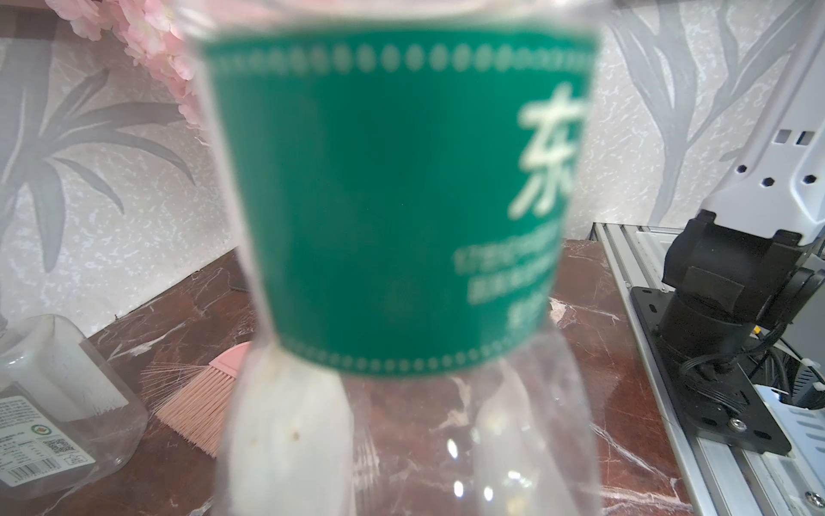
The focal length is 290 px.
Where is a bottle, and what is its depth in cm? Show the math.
Position in the image: (73, 416)
Edge pixels: (73, 325), (73, 486)
Span in the image = 486 − 325 = 161 px
Physical span ≈ 13.7 cm
Distance from the camera = focal length × physical span / span in the image = 290 × 13.7 / 161 = 24.7 cm
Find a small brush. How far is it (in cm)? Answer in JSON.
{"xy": [193, 411], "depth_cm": 30.1}
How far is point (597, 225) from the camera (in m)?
0.582
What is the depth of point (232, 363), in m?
0.351
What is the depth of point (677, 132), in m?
0.486
